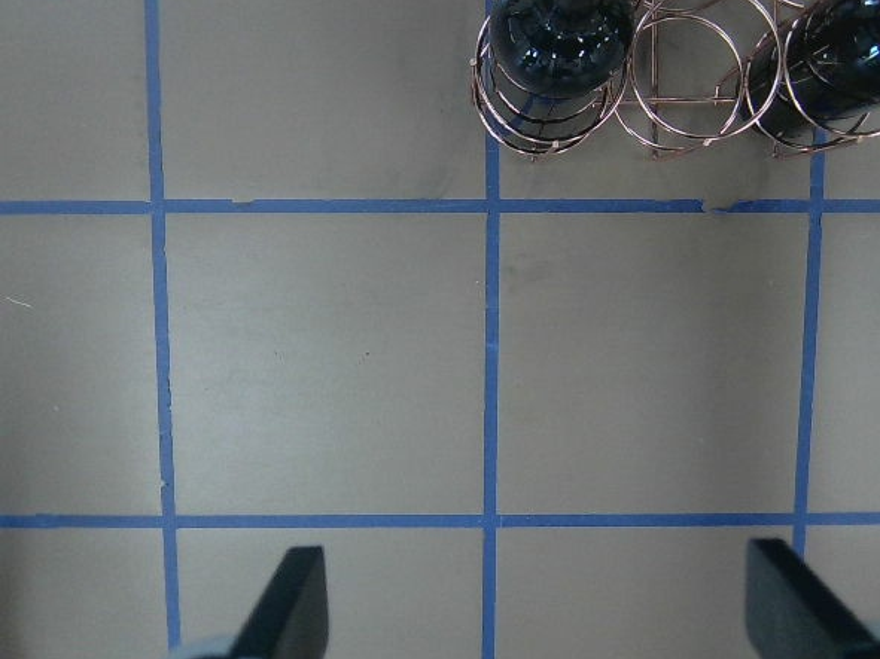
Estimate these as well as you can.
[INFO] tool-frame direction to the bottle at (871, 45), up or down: up
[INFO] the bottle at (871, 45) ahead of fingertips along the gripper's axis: 19.5 centimeters
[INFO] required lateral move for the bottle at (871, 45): right
